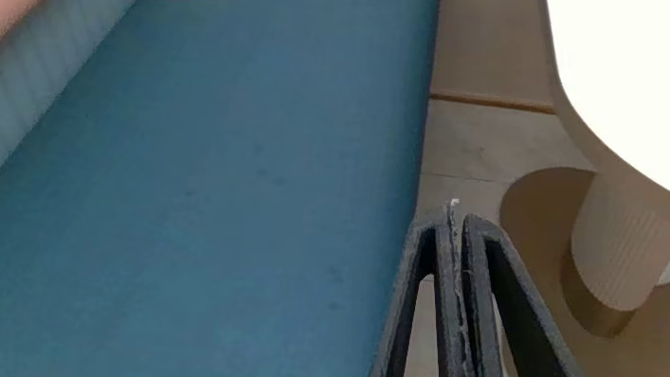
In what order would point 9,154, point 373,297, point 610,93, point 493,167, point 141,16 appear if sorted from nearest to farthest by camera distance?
point 610,93 → point 373,297 → point 9,154 → point 141,16 → point 493,167

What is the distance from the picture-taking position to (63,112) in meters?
0.82

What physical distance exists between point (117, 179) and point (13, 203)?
0.351 ft

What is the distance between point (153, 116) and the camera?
32.25 inches

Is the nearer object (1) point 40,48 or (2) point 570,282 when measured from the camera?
(1) point 40,48

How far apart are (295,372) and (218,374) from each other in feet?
0.22

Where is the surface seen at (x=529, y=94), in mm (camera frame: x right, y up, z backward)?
(516, 248, -1628)

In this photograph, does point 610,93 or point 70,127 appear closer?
point 610,93

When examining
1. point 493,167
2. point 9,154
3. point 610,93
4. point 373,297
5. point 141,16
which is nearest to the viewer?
point 610,93

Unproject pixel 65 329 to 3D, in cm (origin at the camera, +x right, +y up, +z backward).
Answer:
(-24.2, -12.9, -56.8)

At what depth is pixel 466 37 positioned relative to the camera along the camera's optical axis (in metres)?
1.57

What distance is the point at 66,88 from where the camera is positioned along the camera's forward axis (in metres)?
0.86

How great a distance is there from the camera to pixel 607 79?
411 mm

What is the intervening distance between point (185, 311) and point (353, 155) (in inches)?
11.44

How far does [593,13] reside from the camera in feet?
1.58

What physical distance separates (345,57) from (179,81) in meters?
0.24

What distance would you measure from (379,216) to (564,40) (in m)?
0.31

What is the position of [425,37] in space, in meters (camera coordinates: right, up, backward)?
(0.148, 0.241, -1.017)

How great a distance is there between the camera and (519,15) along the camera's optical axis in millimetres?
1497

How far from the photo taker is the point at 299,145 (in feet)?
2.56

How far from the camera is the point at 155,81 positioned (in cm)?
87.9

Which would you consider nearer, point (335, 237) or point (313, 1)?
point (335, 237)

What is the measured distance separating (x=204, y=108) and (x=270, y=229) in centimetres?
24.2
